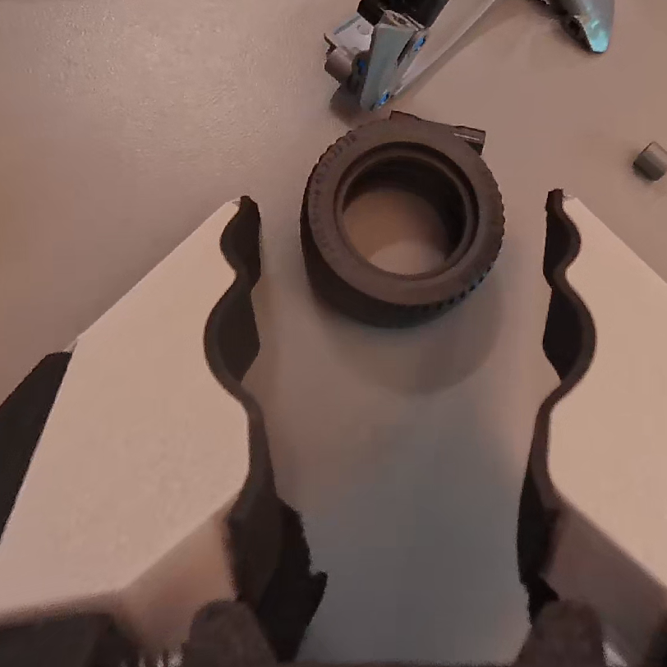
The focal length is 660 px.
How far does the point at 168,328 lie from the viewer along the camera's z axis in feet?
0.317

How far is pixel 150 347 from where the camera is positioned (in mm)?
94

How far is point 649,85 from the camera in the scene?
0.556ft

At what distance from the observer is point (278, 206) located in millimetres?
157

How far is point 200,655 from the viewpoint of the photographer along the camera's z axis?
0.203 ft

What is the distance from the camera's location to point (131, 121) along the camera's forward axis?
15.8 cm

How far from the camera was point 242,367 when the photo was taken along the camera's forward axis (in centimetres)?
10.9
